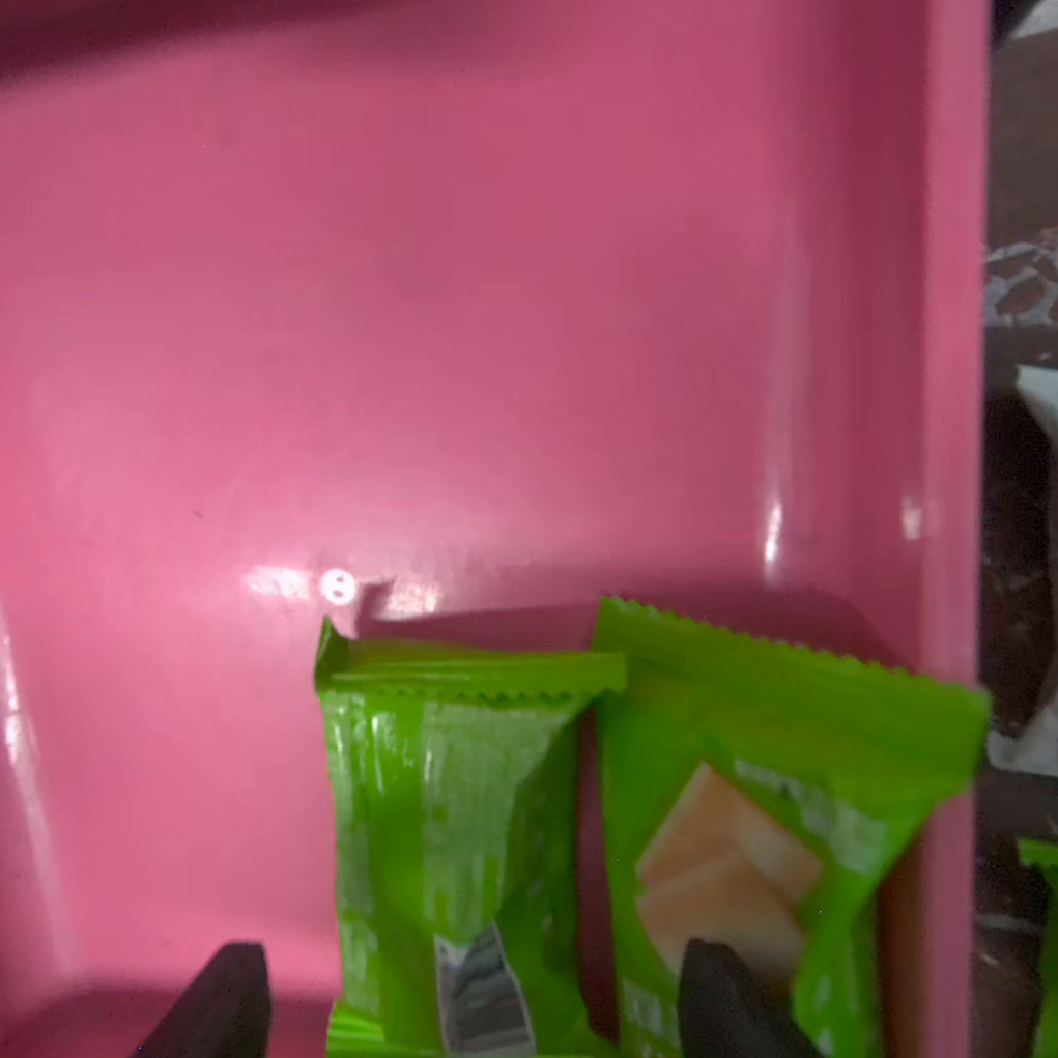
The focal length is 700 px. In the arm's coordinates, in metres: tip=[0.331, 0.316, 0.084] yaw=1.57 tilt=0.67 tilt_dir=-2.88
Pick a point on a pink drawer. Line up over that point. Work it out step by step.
Pink drawer: pixel (242, 344)
Going straight down, the gripper lands at: (491, 947)
Offset right in the picture ≈ -0.039 m
Offset up in the picture ≈ 0.090 m
Picture right, in the arm's axes = (cos(yaw), sin(yaw)) = (cos(1.57), sin(1.57)) = (0.001, 1.000)
Picture up, in the arm's axes = (-sin(yaw), cos(yaw)) = (-1.000, 0.001)
Move = offset right × picture right + offset up × picture up = -0.039 × (0.001, 1.000) + 0.090 × (-1.000, 0.001) = (-0.090, -0.039) m
Goal = tip + move = (0.331, 0.316) + (-0.090, -0.039) = (0.241, 0.277) m
Length of the move = √((-0.090)² + (-0.039)²) = 0.098 m
Lined up to begin with (within 0.02 m)? 0.098 ≥ 0.02, so no
